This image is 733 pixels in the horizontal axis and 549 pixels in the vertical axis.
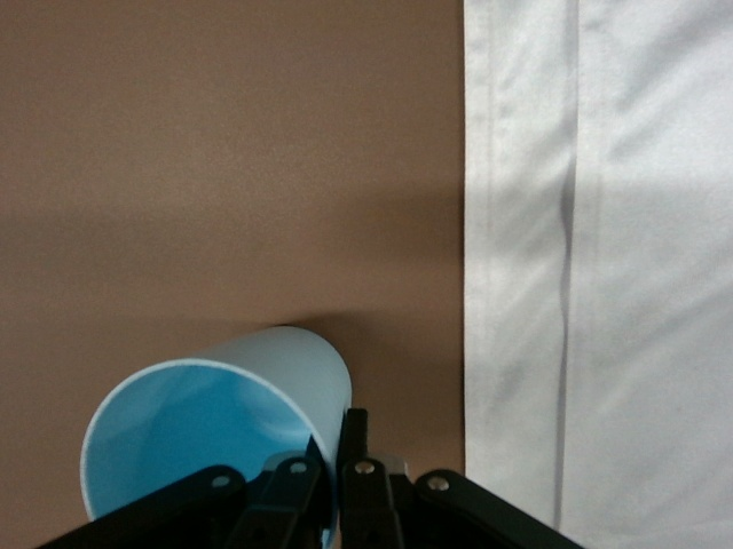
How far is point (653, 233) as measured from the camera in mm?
182

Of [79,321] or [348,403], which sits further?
[79,321]

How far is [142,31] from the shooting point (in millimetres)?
180

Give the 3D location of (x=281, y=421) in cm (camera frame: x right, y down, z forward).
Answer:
(-4.2, 6.7, 20.9)

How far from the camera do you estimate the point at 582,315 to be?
0.19 m

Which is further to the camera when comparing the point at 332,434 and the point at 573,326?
the point at 573,326

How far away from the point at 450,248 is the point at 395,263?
0.02 meters

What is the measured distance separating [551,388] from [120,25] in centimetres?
23.8

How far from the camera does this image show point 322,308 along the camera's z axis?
0.20m

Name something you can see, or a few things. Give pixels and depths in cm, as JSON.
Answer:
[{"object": "blue cup", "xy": [219, 429], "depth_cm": 19.2}]

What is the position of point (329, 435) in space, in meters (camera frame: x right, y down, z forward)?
(-0.012, 0.046, 0.131)

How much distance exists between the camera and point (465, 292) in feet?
0.63

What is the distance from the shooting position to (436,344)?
0.20 m

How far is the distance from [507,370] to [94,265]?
191 mm

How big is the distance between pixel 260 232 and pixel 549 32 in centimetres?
14.1

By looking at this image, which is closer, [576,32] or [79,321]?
[576,32]

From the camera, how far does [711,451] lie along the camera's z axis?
0.20 meters

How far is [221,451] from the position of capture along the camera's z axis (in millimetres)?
187
